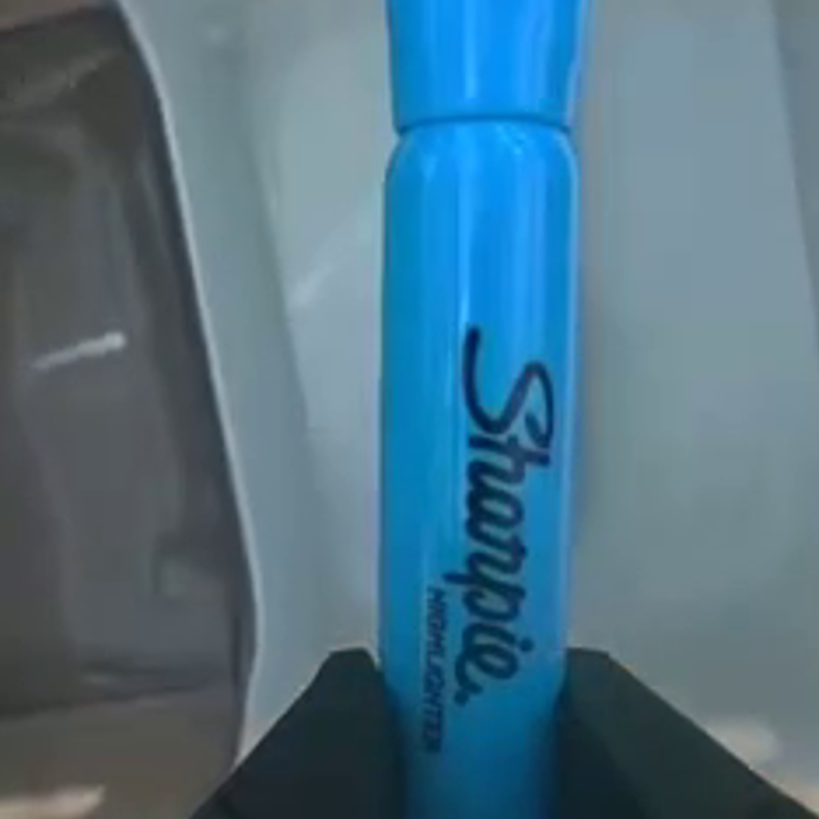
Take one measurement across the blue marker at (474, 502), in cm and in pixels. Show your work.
Real size ≈ 1.5 cm
Edge pixels: (383, 502), (568, 504)
Size in pixels = √((568 − 383)² + (504 − 502)²) = 185 px
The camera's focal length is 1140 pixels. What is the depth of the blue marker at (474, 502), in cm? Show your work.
Depth = focal length × real size ÷ size in pixels = 1140 × 1.5 ÷ 185 = 9.2 cm
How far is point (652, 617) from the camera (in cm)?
27.4
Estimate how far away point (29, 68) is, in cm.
28.5
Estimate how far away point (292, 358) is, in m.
0.278
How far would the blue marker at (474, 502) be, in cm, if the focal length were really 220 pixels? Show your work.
Depth = focal length × real size ÷ size in pixels = 220 × 1.5 ÷ 185 = 1.8 cm
